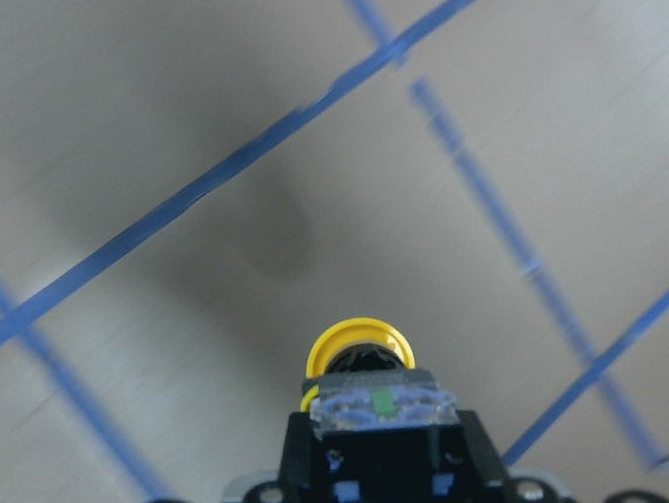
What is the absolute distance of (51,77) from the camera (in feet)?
0.953

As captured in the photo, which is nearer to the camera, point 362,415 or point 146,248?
point 362,415

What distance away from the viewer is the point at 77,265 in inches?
11.41

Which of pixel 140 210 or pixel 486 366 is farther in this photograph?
pixel 486 366

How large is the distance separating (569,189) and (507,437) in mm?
174

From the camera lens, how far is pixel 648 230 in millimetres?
402

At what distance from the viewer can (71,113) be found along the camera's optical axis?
0.293 m

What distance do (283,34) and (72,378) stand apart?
22.7cm

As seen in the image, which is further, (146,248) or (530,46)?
(530,46)

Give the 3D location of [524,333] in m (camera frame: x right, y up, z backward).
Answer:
(0.128, -0.055, -0.368)

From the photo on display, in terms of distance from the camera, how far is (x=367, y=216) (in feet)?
1.109

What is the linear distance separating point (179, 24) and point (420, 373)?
252 millimetres

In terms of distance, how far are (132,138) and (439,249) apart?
0.639 ft

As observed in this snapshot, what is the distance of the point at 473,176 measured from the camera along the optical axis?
0.359 meters

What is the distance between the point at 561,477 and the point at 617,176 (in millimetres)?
216

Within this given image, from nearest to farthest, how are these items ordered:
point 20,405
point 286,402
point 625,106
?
point 20,405, point 286,402, point 625,106

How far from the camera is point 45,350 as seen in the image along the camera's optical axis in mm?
284

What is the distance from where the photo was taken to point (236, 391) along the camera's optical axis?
0.313 m

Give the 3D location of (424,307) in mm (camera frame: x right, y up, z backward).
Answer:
(57, -36, -348)

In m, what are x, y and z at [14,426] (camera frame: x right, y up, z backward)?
(-0.162, -0.089, -0.279)

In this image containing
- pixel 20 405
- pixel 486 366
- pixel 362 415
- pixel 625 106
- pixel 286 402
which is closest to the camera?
pixel 362 415

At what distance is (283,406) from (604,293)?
240 mm

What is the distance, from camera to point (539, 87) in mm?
376
